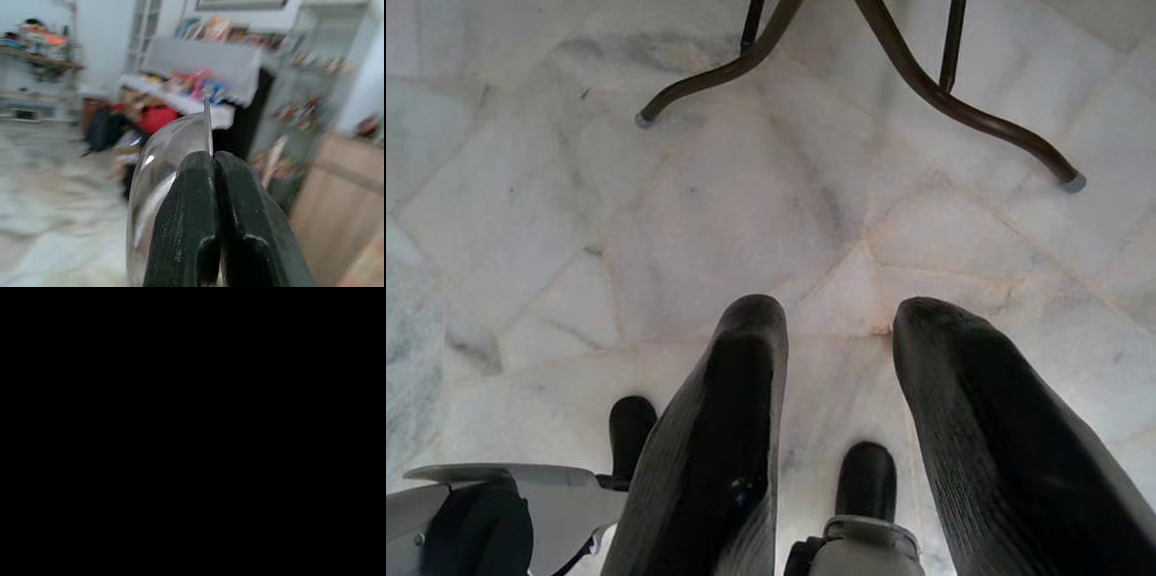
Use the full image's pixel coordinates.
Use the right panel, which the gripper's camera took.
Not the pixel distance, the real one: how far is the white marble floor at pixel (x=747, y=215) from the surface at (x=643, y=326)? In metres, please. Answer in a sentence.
Measured in 3D, the distance from the white marble floor at pixel (x=747, y=215) to the surface at (x=643, y=326) is 0.229m.
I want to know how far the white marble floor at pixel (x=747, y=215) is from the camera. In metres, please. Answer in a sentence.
The camera depth at the white marble floor at pixel (x=747, y=215) is 0.733m.
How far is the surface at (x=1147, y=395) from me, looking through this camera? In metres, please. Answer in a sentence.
As far as I can tell, the surface at (x=1147, y=395) is 0.600m from the camera.
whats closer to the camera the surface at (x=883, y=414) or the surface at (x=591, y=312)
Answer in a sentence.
Weighing the surface at (x=883, y=414) against the surface at (x=591, y=312) for camera distance, the nearer is the surface at (x=883, y=414).
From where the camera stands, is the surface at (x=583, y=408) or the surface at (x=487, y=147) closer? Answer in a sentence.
Of the two, the surface at (x=583, y=408) and the surface at (x=487, y=147), the one nearest the camera is the surface at (x=583, y=408).
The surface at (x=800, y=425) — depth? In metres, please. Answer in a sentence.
The distance from the camera to the surface at (x=800, y=425) comes out to 0.655m.
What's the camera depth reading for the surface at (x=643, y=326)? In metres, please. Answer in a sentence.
The surface at (x=643, y=326) lies at roughly 0.722m from the camera.
